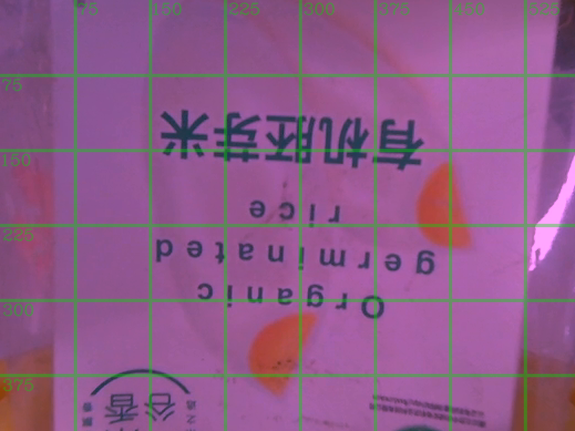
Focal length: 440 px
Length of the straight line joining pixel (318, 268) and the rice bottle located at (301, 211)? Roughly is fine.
8 mm
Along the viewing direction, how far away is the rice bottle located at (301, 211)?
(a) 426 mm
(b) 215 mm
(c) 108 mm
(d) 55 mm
(d)
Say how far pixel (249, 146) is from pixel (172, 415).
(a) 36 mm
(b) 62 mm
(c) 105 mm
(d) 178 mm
(a)
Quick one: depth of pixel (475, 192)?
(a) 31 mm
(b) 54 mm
(b)
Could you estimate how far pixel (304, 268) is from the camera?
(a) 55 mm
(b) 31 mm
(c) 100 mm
(a)
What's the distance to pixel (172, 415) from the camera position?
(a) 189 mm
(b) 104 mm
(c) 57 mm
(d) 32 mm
(c)
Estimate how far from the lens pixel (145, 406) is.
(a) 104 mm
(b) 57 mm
(b)
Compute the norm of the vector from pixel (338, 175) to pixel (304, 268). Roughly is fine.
12 mm
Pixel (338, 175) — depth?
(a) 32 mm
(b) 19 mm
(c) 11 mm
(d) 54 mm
(d)
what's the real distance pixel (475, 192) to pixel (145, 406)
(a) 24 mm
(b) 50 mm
(b)
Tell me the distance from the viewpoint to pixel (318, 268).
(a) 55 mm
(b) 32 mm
(a)
